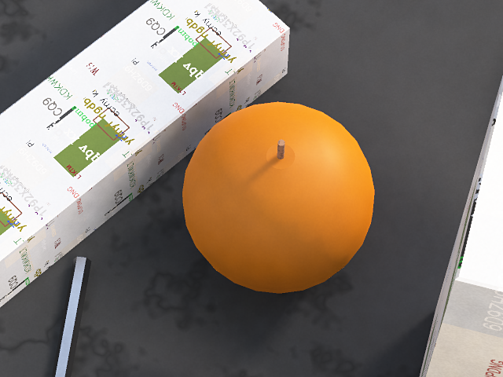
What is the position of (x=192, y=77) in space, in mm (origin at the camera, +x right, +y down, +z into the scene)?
(-23, -42, 637)

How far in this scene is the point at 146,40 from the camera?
64.4cm

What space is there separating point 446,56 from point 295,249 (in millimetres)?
138

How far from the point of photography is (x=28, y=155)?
2.039ft

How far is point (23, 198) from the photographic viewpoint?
2.013ft

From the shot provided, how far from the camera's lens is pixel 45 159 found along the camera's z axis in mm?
621

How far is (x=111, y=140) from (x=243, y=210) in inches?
2.66

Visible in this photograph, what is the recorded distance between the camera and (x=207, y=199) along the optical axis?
595 mm

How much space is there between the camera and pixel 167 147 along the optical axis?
0.64m

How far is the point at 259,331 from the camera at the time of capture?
2.067 feet

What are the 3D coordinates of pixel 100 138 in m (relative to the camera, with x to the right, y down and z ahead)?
(-0.057, -0.019, 0.625)

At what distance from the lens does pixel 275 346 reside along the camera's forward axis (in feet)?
2.06

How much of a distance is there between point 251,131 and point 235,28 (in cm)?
6.6

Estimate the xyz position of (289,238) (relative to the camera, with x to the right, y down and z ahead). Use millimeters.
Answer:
(13, 18, 587)

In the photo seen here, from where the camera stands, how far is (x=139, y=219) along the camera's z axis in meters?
0.65

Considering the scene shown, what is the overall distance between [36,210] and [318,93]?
133mm

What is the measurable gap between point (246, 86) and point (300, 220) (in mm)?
91

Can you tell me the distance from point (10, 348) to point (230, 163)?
0.370 feet
